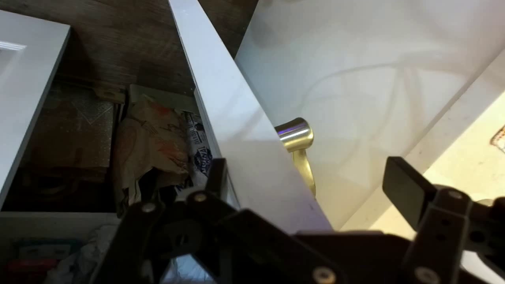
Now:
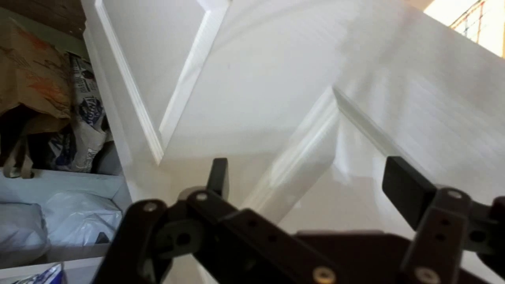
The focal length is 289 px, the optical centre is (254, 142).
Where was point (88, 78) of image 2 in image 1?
[200, 130]
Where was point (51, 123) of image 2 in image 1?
[175, 177]
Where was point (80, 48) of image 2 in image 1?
[192, 103]
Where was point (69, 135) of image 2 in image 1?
[189, 181]
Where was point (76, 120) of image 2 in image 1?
[193, 170]
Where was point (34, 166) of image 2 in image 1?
hidden
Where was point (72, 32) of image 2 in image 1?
[186, 92]
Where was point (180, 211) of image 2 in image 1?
on the gripper
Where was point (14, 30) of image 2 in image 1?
[146, 104]
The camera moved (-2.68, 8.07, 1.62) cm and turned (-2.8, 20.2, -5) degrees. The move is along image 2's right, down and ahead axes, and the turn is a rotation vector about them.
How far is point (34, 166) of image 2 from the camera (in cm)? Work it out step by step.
Same point in image 1: hidden, so can't triangulate
Depth by eye ~ 89.8 cm
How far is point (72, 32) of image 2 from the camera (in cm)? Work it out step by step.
Same point in image 1: (186, 92)
Lens distortion: small
With the camera's turn undone = (186, 92) rotated by (2.8, -20.2, 5) degrees = (68, 56)
Parallax in y = 56 - 32 = 24 px
Pixels from centre = 56 - 142 = -86 px
Depth = (focal length * move down - pixels from centre * move ahead) / parallax = (289 * 8.07 - (-86) * 1.62) / 24 = (2332.23 - (-139.32)) / 24 = 2471.55 / 24 = 103.0 cm
